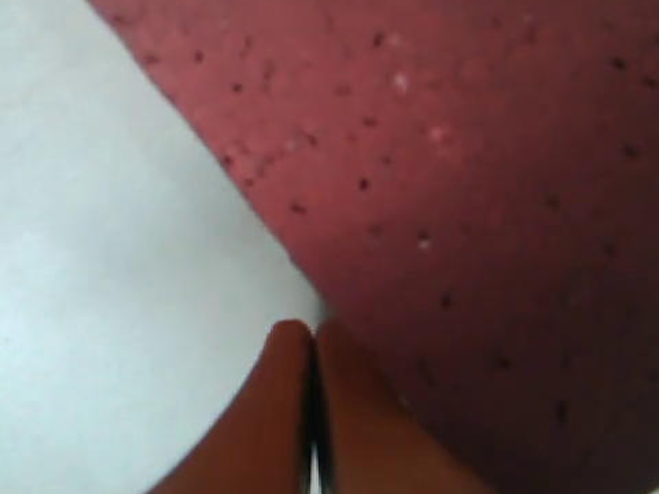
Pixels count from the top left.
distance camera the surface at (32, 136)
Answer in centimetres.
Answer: about 12.7 centimeters
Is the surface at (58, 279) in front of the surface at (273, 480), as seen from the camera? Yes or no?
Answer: no
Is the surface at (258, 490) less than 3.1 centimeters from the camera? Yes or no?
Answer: no
